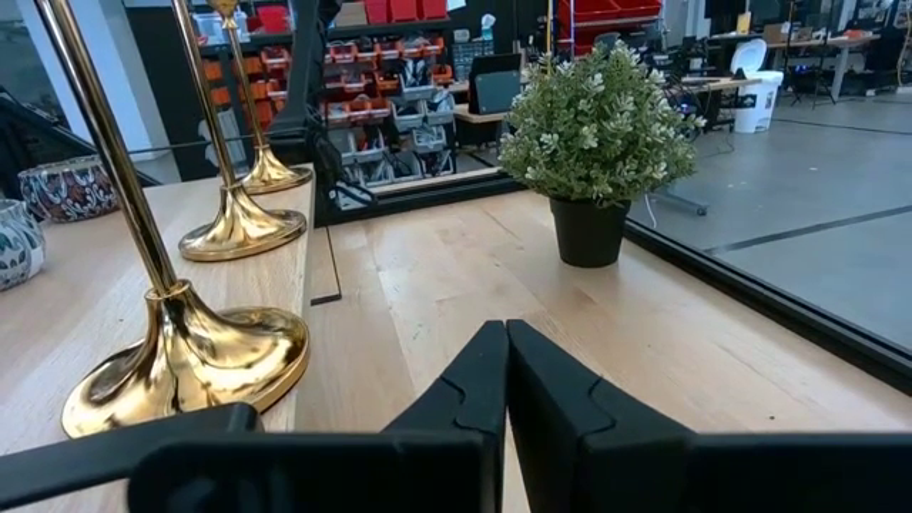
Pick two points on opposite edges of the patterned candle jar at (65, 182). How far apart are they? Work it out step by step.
Real size ≈ 4.2 cm
Opposite edges: (61, 162), (74, 219)
Size in pixels = √((74 − 61)² + (219 − 162)²) = 58 px
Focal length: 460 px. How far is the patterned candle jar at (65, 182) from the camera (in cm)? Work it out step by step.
Distance from the camera = focal length × real size / size in pixels = 460 × 4.2 / 58 = 33.3 cm
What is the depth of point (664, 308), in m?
0.420
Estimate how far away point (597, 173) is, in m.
0.415
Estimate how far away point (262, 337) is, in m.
0.147
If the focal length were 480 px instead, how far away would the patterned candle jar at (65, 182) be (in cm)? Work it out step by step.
Distance from the camera = focal length × real size / size in pixels = 480 × 4.2 / 58 = 34.8 cm
